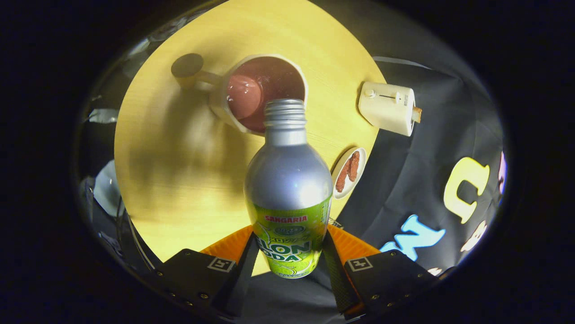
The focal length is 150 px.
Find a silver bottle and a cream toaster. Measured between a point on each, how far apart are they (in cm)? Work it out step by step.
Silver bottle: at (288, 180), depth ≈ 8.1 cm
Cream toaster: at (387, 107), depth ≈ 32.6 cm
Difference across the image ≈ 35.0 cm
Depth difference = 32.6 − 8.1 = 24.5 cm
Total distance = √(difference across the image² + depth difference²) = √(35.0² + 24.5²) = 42.7 cm
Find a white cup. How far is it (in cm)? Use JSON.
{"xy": [258, 92], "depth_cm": 21.4}
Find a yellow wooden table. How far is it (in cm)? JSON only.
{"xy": [179, 158], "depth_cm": 20.3}
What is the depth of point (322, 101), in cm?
32.6
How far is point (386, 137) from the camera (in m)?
0.599
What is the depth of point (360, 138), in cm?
48.4
